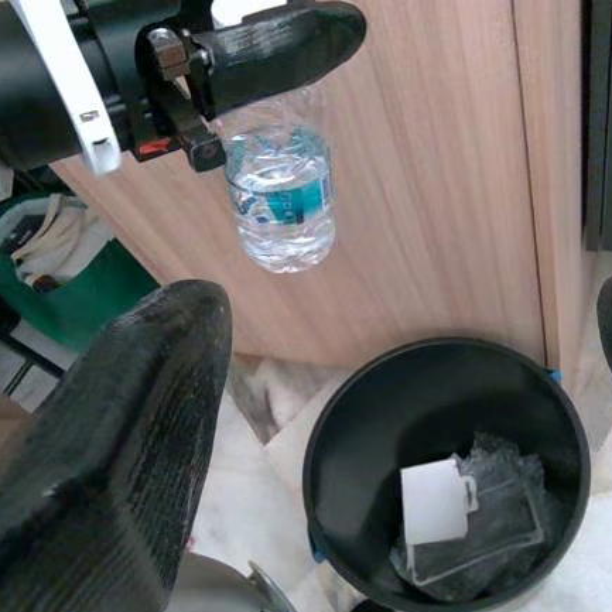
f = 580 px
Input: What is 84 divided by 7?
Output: 12
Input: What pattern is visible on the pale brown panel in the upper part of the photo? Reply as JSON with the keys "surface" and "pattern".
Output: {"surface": "pale brown panel", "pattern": "wood grain"}
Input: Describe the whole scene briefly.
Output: A black gripper holds a clear plastic bottle with a teal label in front of a wood-grain panel. Below it, a round black bin on a pale marbled floor contains a white item and some crumpled plastic. A green container with things in it is partly visible on the left.
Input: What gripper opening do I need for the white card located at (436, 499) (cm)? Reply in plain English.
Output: That'd be about 7.5 cm.
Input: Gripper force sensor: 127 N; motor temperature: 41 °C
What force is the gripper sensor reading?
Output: 127 N
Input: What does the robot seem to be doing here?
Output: Throwing away a plastic bottle
